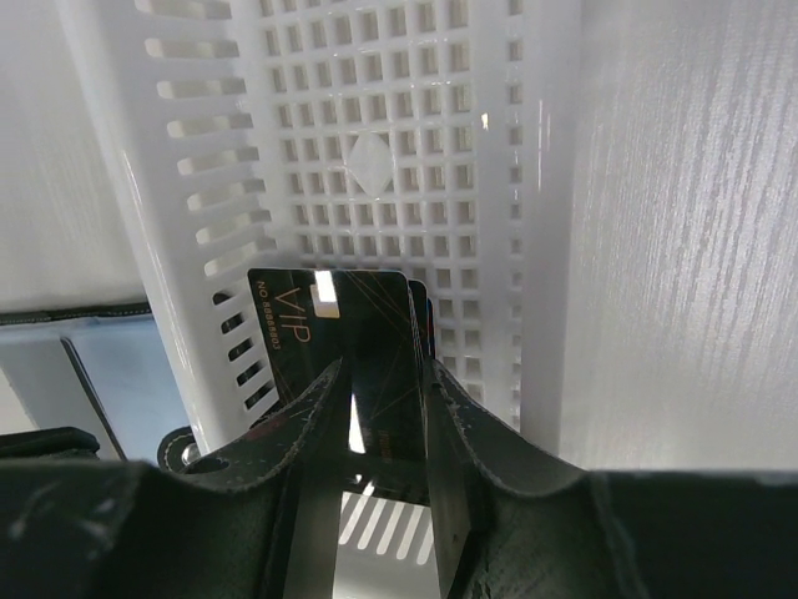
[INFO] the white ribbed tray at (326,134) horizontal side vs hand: left
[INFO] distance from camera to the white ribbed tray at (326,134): 14 centimetres
